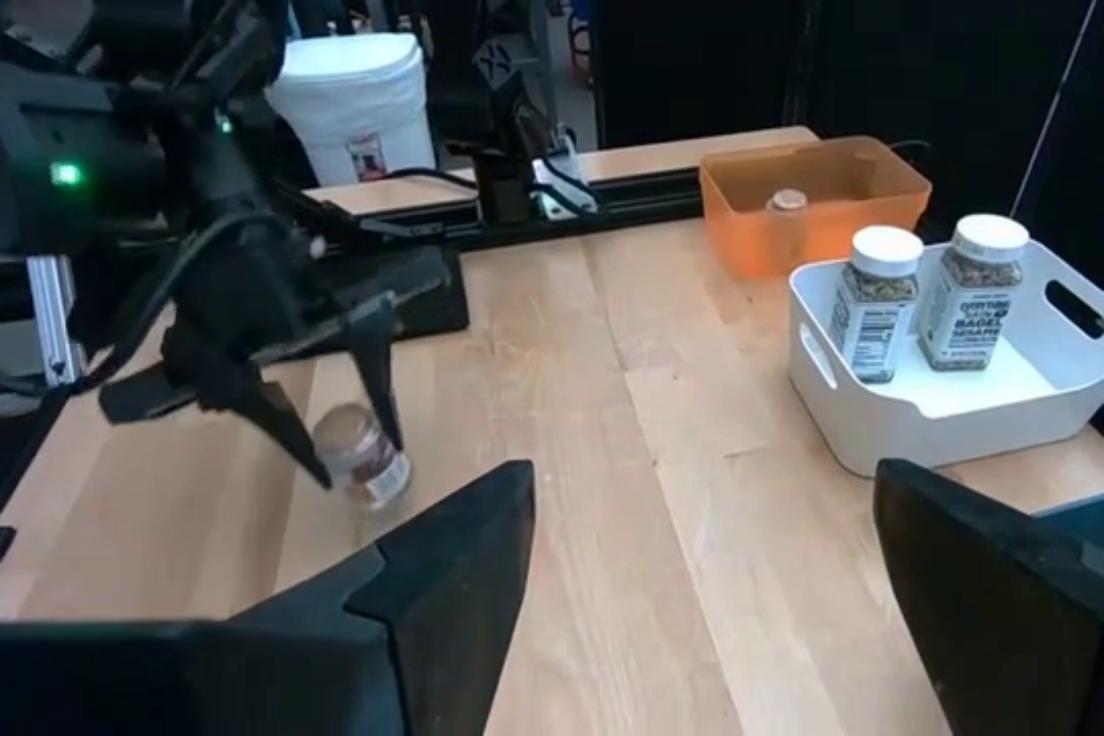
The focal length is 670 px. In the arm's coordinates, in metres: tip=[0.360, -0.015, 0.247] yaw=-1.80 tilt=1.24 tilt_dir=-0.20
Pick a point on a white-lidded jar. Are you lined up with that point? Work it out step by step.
White-lidded jar: at (876, 283)
Spot straight below the gripper: below the picture
Offset right in the picture ≈ 0.128 m
Offset up in the picture ≈ 0.294 m
Picture right, in the arm's axes = (cos(yaw), sin(yaw)) = (cos(-1.80), sin(-1.80)) = (-0.227, -0.974)
Picture up, in the arm's axes = (-sin(yaw), cos(yaw)) = (0.974, -0.227)
Move = offset right × picture right + offset up × picture up = 0.128 × (-0.227, -0.974) + 0.294 × (0.974, -0.227) = (0.257, -0.191) m
New position = tip + move = (0.360, -0.015) + (0.257, -0.191) = (0.617, -0.206) m
Length of the move = √(0.257² + (-0.191)²) = 0.320 m
Lined up (within 0.02 m)? 0.320 ≥ 0.02, so no
